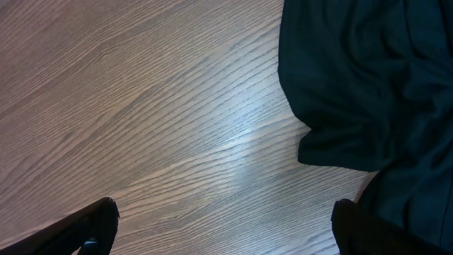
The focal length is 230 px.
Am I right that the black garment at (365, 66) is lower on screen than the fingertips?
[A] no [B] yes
[A] no

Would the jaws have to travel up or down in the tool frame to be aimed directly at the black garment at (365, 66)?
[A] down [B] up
[B] up

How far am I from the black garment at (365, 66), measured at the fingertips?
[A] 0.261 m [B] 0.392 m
[A] 0.261 m

